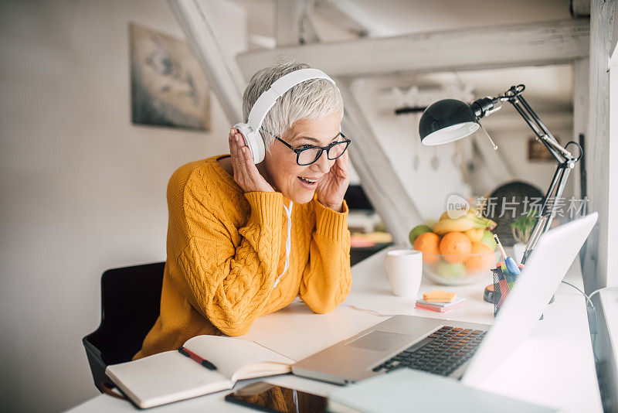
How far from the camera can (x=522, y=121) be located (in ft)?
31.6

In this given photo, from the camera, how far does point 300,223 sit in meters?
1.46

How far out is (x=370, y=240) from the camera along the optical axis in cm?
401

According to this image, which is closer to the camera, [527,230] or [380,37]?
[527,230]

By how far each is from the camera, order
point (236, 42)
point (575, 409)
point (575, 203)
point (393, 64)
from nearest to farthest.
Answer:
1. point (575, 409)
2. point (575, 203)
3. point (393, 64)
4. point (236, 42)

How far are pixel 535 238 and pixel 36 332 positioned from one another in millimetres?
2331

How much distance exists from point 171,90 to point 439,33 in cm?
172

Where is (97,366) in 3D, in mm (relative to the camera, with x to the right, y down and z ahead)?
(-609, 460, 1360)

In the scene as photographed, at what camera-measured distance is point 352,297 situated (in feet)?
4.91

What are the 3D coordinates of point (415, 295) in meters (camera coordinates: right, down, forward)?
(0.34, 0.28, 1.48)

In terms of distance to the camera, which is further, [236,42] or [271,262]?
[236,42]

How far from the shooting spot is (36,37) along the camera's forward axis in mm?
2348

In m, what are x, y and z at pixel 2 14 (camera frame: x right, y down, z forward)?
(-1.42, -0.89, 2.19)

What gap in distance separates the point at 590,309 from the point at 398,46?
4.80 ft

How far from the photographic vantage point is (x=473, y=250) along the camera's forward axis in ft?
5.03

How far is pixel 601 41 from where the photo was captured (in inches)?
62.7

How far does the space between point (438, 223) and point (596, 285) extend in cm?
60

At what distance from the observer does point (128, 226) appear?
285 centimetres

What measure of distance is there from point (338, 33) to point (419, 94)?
0.91 meters

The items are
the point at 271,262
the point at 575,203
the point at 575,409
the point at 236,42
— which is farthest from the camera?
the point at 236,42

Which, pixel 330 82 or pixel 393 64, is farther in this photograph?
pixel 393 64

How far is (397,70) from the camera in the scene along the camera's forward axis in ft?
7.72

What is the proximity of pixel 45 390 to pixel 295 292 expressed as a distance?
179 cm
